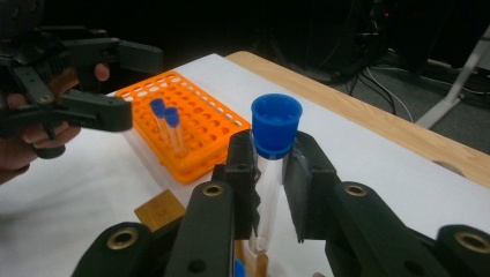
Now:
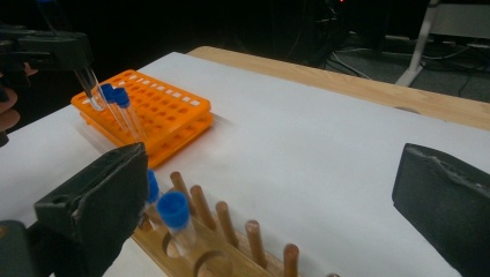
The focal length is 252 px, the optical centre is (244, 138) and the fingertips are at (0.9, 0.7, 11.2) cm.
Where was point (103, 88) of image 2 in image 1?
[154, 104]
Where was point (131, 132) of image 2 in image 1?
[173, 145]
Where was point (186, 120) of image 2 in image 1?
[227, 141]
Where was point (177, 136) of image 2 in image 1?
[215, 156]
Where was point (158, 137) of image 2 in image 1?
[199, 156]
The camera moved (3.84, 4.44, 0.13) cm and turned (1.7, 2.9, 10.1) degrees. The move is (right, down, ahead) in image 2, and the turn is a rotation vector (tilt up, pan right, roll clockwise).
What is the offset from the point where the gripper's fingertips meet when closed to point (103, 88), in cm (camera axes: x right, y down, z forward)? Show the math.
Match in image 1: (154, 104)
Lens distortion: small
Corrected for the turn = (154, 104) rotated by (-1.7, -2.9, -10.1) degrees = (136, 129)
Disparity in y = 129 - 88 = 41 px
Pixels from centre = 129 - 138 = -9 px
Depth = (focal length · move down - pixels from centre · move ahead) / disparity = (252 · 4.44 - (-9) · 0.13) / 41 = (1118.88 - (-1.17)) / 41 = 1120.05 / 41 = 27.3 cm
Right of the camera ≈ -15.4 cm
Down from the camera ≈ -5.5 cm
From the fingertips = (right, down, depth) - fingertips = (-15.4, -5.5, 27.3) - (0.9, 0.7, 11.2) = (-16.3, -6.2, 16.1) cm
Between the fingers? no
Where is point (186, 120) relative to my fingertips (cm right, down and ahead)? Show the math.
Match in image 1: (227, 141)
Lens distortion: small
Corrected for the turn = (227, 141) rotated by (-1.7, -2.9, -10.1) degrees = (216, 153)
Disparity in y = 153 - 120 = 33 px
Pixels from centre = 153 - 138 = 15 px
Depth = (focal length · move down - pixels from centre · move ahead) / disparity = (252 · 4.44 - 15 · 0.13) / 33 = (1118.88 - 1.95) / 33 = 1116.93 / 33 = 33.8 cm
Right of the camera = (x - centre x) · depth / focal length = (186 - 244) · 33.8 / 252 = -7.8 cm
Down from the camera = (y - centre y) · depth / focal length = (120 - 138) · 33.8 / 252 = -2.4 cm
From the fingertips = (right, down, depth) - fingertips = (-7.8, -2.4, 33.8) - (0.9, 0.7, 11.2) = (-8.7, -3.1, 22.6) cm
Between the fingers? no
